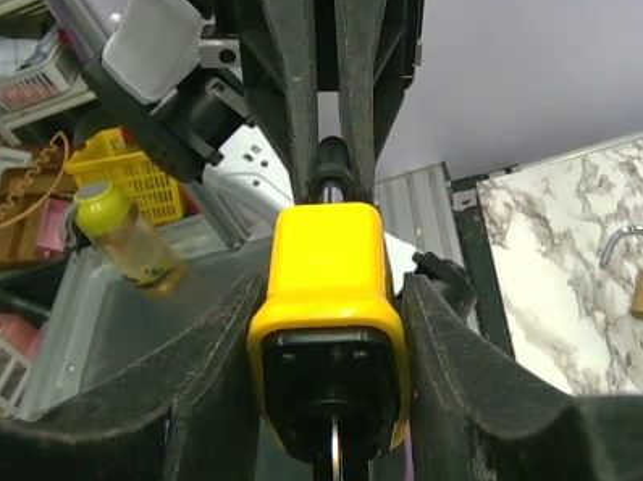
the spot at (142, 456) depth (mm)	65
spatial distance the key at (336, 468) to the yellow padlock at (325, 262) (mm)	38
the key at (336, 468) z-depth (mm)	110
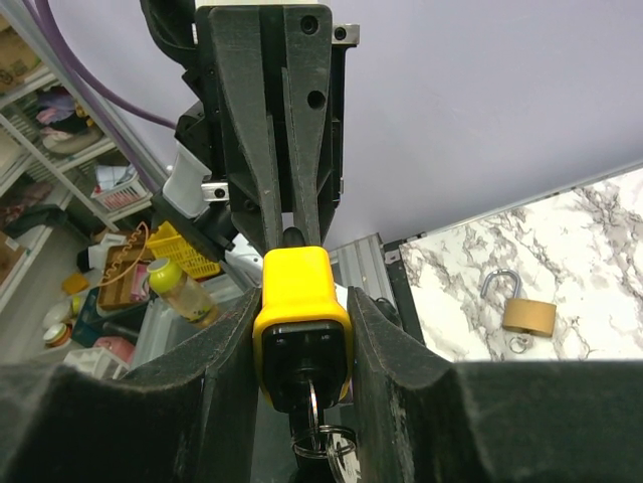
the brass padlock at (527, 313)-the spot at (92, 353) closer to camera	brass padlock at (527, 313)
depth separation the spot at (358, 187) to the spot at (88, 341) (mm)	1261
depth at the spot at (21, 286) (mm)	2155
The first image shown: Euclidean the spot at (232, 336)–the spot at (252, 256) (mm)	757
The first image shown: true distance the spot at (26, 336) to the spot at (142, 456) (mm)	2142
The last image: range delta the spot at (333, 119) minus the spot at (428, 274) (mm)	-516
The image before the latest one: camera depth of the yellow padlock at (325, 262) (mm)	126
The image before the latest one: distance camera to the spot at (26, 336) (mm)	2002
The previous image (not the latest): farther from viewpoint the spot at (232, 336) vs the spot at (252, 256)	spot at (252, 256)
